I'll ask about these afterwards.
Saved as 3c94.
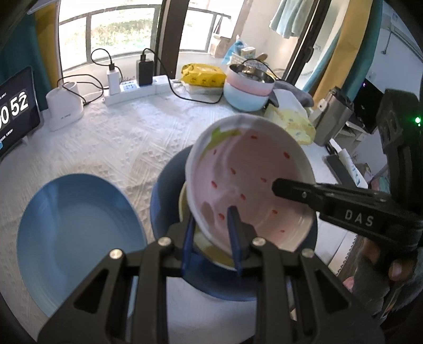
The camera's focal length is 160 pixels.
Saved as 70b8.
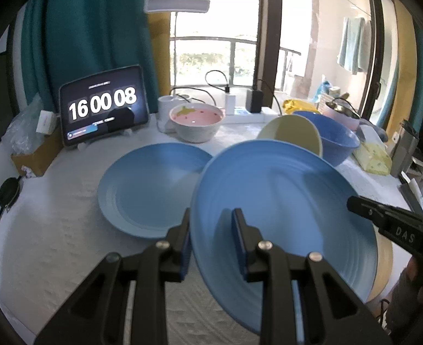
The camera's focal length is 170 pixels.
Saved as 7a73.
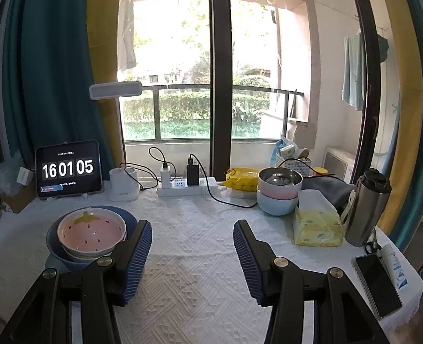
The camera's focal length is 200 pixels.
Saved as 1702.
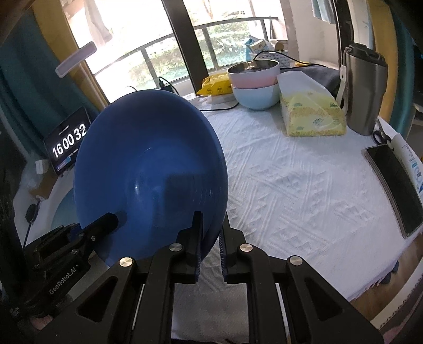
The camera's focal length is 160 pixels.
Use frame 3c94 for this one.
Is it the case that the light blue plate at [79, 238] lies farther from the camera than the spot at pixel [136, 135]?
Nope
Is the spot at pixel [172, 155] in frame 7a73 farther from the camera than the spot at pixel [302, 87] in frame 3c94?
Yep
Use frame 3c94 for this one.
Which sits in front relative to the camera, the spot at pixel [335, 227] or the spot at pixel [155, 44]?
spot at pixel [335, 227]
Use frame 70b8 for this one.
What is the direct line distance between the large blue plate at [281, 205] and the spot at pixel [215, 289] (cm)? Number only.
10.6
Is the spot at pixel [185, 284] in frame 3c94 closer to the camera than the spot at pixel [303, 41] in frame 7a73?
Yep
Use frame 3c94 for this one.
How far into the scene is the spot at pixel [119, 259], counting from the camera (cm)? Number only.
6.2
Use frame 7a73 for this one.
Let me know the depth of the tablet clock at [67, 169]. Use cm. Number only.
53.0
